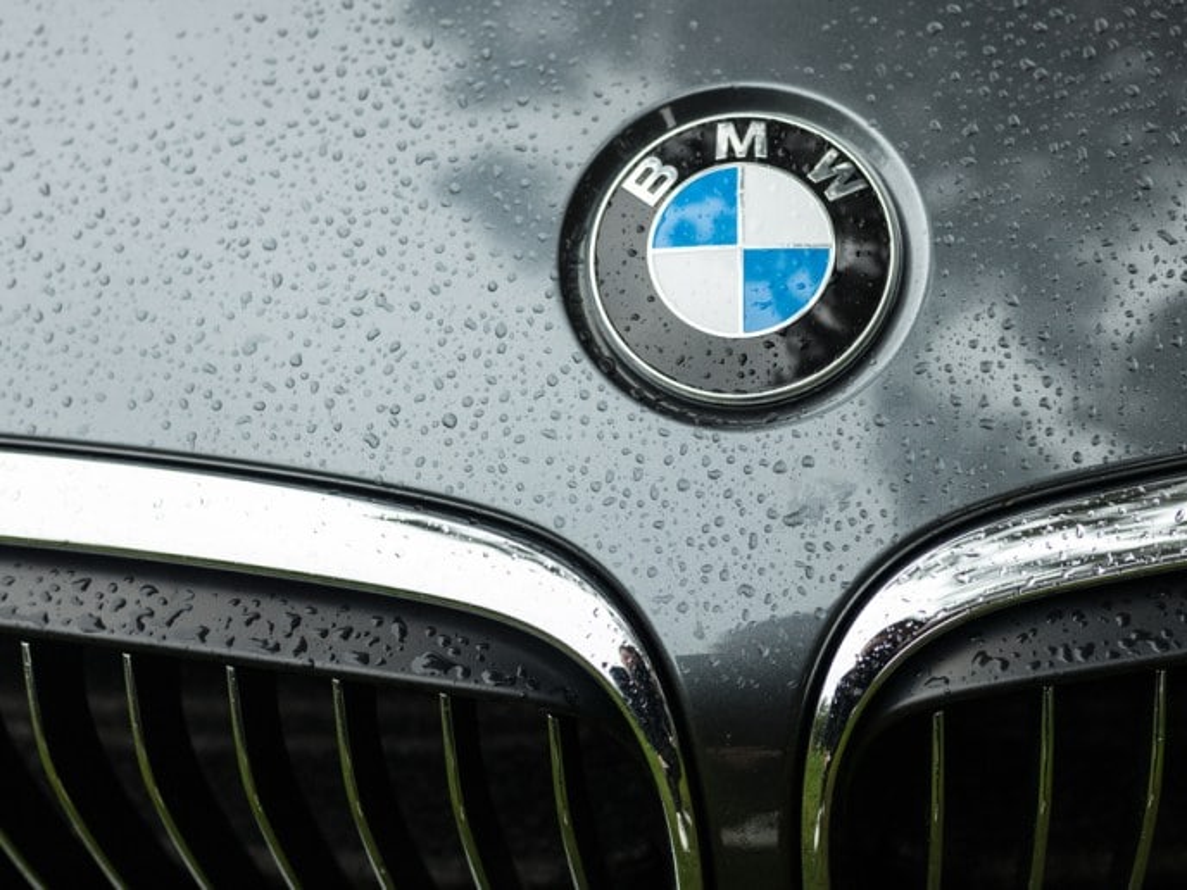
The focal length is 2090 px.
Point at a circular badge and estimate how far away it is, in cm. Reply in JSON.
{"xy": [741, 261], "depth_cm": 53.1}
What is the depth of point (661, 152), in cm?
54.2
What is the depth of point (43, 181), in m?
0.56
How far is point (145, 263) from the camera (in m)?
0.55
